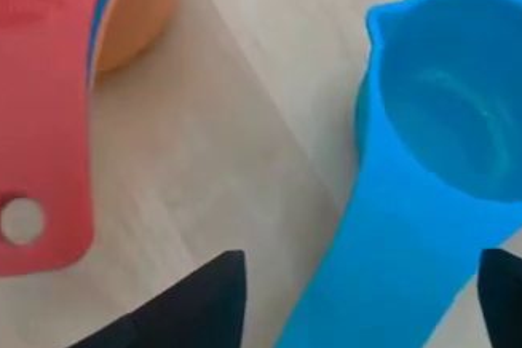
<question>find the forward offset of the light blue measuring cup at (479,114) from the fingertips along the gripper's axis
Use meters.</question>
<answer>0.081</answer>
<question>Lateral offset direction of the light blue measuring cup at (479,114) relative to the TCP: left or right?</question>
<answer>right</answer>
